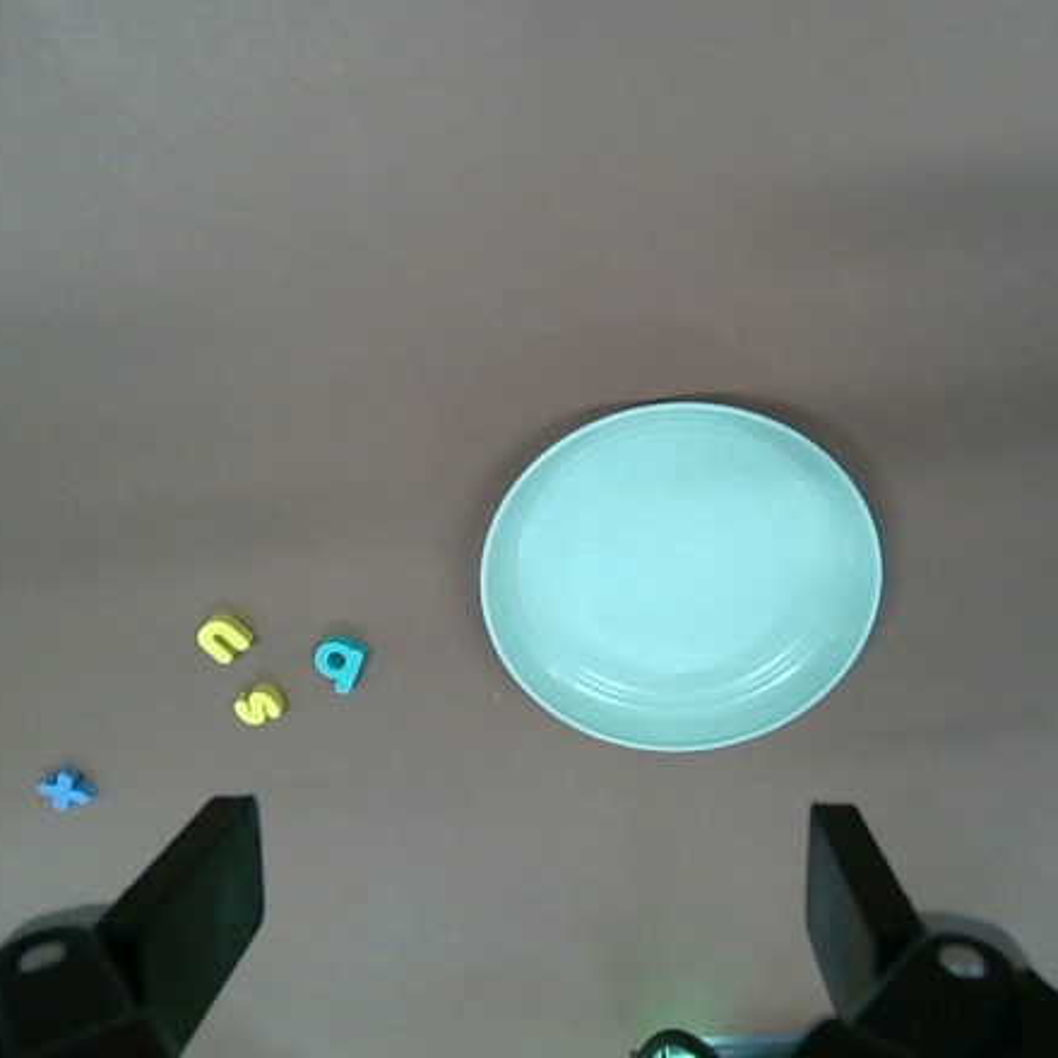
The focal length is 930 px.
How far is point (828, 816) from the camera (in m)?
0.140
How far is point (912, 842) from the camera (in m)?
0.560
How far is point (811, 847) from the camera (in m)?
0.145
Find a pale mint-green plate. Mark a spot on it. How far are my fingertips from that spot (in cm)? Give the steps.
Where the fingertips would meet: pixel (543, 823), depth ≈ 16.4 cm
Pale mint-green plate: pixel (681, 563), depth ≈ 47.9 cm
Forward = object depth - fingertip depth = 47.9 - 16.4 = 31.5 cm
Right of the fingertips ≈ 5.0 cm
Down from the fingertips ≈ -1.9 cm
Distance = sqrt(forward^2 + right^2 + down^2) = sqrt(31.5^2 + 5.0^2 + (-1.9)^2) = 32.0 cm
